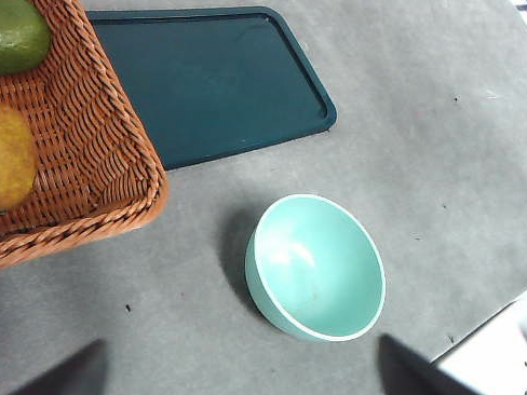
Still short of the brown wicker basket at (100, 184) after the jaws advance 20 centimetres straight ahead? Reply YES or NO. -> YES
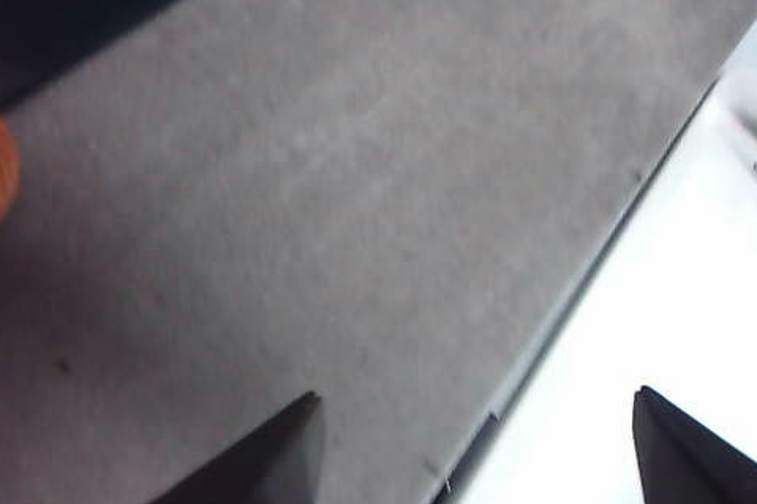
Still short of the dark tray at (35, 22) after the jaws advance 14 centimetres straight ahead? Reply YES or NO. -> YES
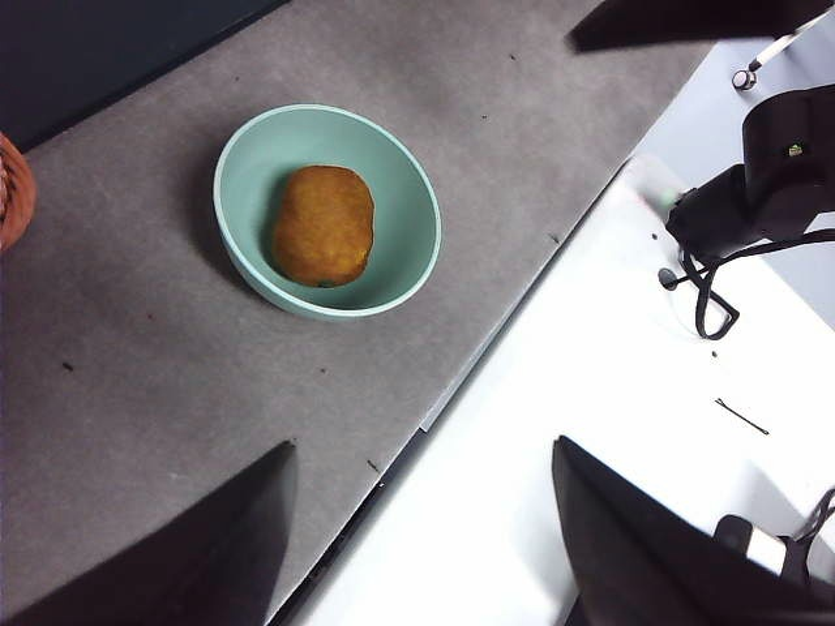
Still short of the brown wicker basket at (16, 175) after the jaws advance 9.2 centimetres straight ahead? Reply YES or NO. -> YES
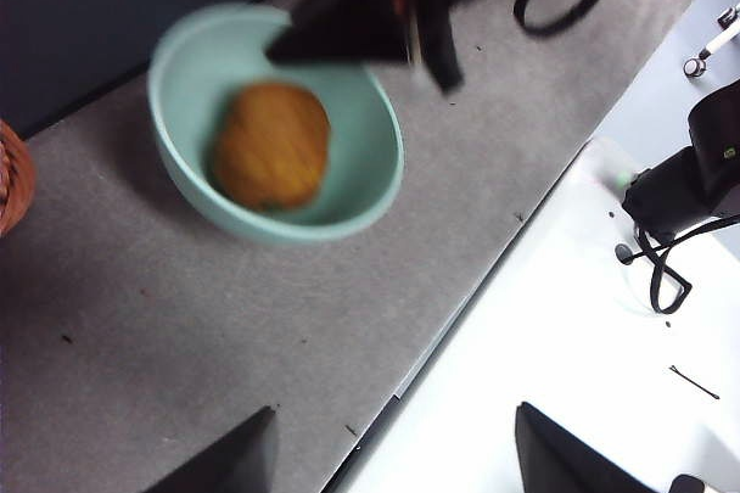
Still short of the brown wicker basket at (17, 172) after the jaws advance 30 centimetres straight ahead? Reply YES or NO. -> NO
